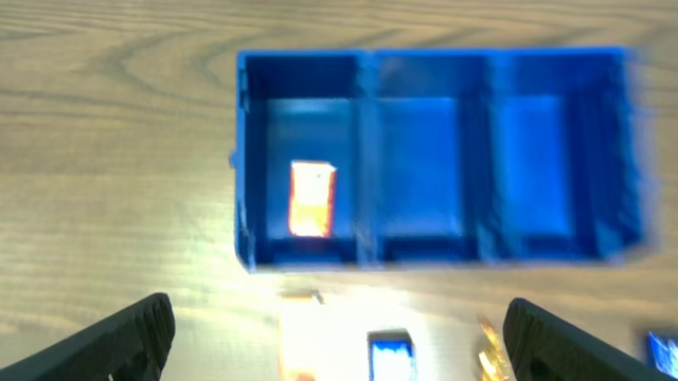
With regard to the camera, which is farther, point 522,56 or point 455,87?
point 455,87

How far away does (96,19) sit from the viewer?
1.119 feet

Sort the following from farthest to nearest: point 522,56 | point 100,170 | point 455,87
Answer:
point 100,170 → point 455,87 → point 522,56

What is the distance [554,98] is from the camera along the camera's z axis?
32.3 cm

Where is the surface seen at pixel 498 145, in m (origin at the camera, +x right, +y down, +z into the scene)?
(0.128, -0.035, 0.262)

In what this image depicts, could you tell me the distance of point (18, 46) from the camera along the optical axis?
13.30 inches

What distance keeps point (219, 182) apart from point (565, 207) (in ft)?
1.06

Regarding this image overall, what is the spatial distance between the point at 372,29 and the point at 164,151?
23.5cm

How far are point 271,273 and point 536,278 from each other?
0.24 metres

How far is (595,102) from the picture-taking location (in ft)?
0.92

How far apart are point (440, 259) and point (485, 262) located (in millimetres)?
35

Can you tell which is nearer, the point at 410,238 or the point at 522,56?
the point at 522,56

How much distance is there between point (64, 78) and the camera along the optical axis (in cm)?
33.5

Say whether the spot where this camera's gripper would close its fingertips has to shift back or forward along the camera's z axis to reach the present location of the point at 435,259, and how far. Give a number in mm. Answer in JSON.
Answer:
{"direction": "forward", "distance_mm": 189}

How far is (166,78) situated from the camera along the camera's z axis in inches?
13.18

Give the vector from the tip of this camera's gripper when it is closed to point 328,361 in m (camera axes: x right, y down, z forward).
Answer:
(-0.003, 0.117, 0.210)

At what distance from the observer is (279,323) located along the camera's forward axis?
310mm

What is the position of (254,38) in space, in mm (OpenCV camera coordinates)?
(-76, -152, 339)

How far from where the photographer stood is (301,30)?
339 millimetres

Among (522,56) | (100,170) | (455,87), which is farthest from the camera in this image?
(100,170)

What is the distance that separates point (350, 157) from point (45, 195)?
0.956 feet

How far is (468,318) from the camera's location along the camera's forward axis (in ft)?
1.02

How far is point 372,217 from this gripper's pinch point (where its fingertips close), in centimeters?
14.8

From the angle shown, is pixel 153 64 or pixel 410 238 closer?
pixel 410 238

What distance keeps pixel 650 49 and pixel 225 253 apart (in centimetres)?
46.0

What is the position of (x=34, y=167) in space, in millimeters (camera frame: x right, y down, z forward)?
(-284, -23, 325)

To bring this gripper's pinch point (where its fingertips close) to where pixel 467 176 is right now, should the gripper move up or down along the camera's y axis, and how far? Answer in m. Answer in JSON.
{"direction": "up", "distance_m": 0.049}
